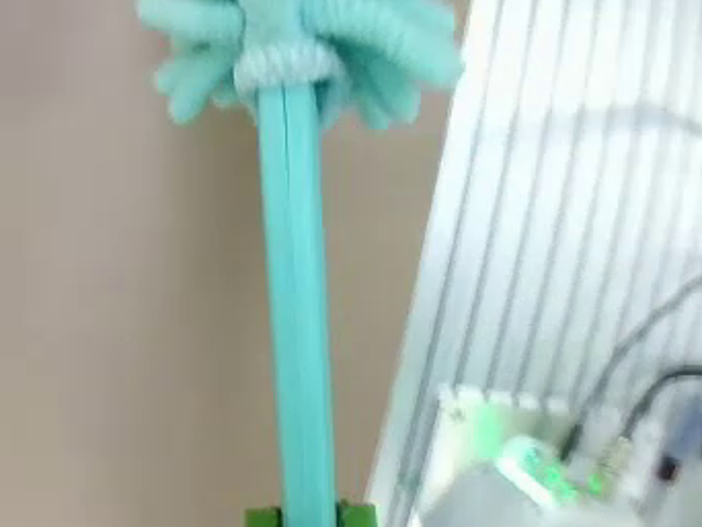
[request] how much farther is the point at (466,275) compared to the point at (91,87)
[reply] about 22.5 cm
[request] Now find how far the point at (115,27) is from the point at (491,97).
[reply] about 32.1 cm
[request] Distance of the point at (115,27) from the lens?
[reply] about 38.6 cm
